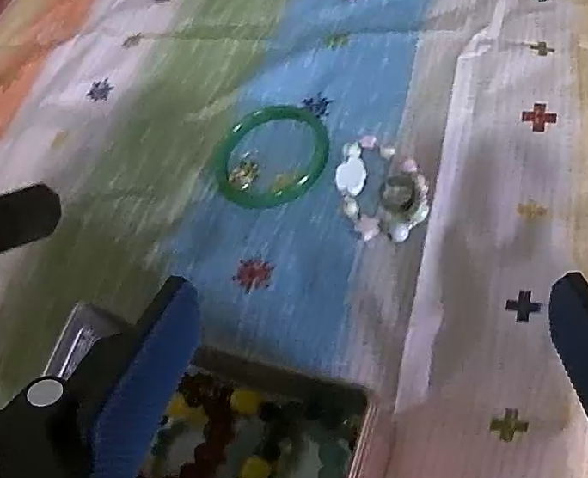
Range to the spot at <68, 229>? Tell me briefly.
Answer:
0.329 m.
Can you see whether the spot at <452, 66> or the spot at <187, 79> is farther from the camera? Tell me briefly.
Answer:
The spot at <187, 79> is more distant.
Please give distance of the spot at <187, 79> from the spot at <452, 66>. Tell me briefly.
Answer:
Somewhere around 0.193 m.
